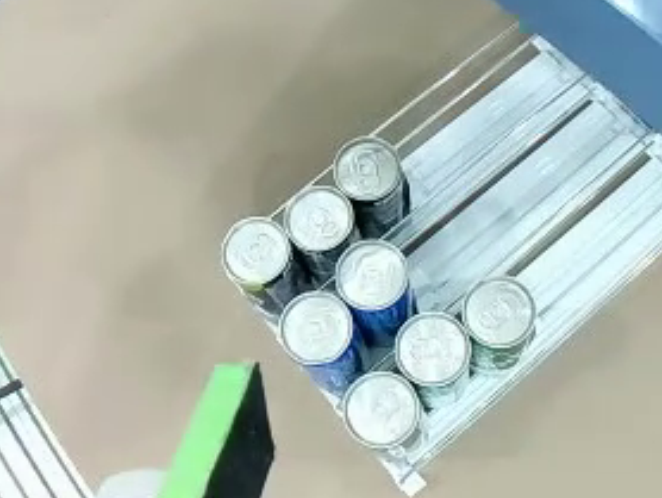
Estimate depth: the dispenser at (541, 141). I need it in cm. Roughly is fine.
I'd estimate 76 cm.
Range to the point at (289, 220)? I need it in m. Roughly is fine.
Its depth is about 0.64 m.
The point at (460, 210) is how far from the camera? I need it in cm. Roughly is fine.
75 cm or so.
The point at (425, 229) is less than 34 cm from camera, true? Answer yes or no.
no
